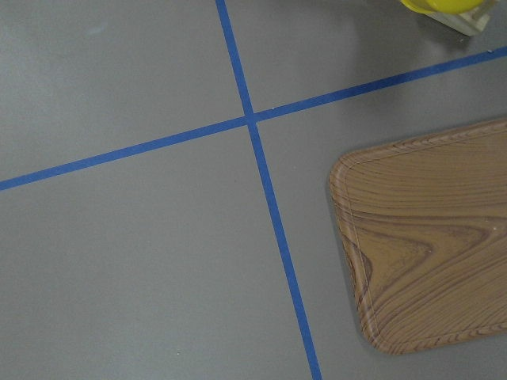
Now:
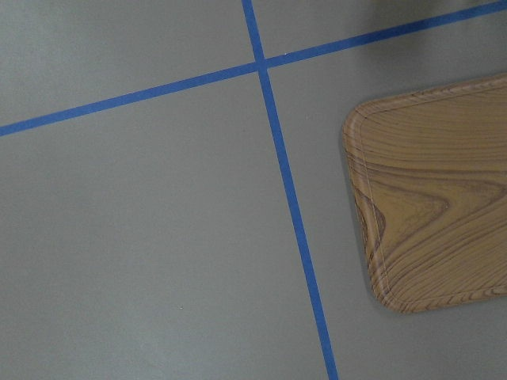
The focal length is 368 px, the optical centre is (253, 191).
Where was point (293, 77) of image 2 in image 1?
[281, 130]
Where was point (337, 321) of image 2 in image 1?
[330, 363]
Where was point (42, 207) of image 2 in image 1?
[42, 258]
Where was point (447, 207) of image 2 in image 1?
[431, 251]
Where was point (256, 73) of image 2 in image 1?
[245, 126]
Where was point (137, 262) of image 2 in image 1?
[134, 309]
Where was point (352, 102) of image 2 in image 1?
[337, 152]
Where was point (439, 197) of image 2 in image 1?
[422, 242]
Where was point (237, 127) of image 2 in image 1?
[228, 177]
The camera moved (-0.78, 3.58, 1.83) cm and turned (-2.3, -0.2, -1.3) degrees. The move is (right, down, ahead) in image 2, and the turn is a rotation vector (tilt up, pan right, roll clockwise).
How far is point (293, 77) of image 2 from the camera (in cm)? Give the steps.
Same point in image 1: (281, 130)
Lens distortion: small
Corrected for the turn = (281, 130) rotated by (2.3, 0.2, 1.3) degrees = (284, 115)
Parallax in y = 115 - 77 = 38 px
Pixels from centre = 115 - 191 = -76 px
Depth = (focal length * move down - pixels from centre * move ahead) / parallax = (368 * 3.58 - (-76) * 1.83) / 38 = (1317.44 - (-139.08)) / 38 = 1456.52 / 38 = 38.3 cm
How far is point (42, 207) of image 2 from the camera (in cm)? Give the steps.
Same point in image 1: (42, 258)
Lens distortion: small
Corrected for the turn = (42, 258) rotated by (2.3, 0.2, 1.3) degrees = (44, 238)
Parallax in y = 238 - 207 = 31 px
Pixels from centre = 238 - 191 = 47 px
Depth = (focal length * move down - pixels from centre * move ahead) / parallax = (368 * 3.58 - 47 * 1.83) / 31 = (1317.44 - 86.01) / 31 = 1231.43 / 31 = 39.7 cm
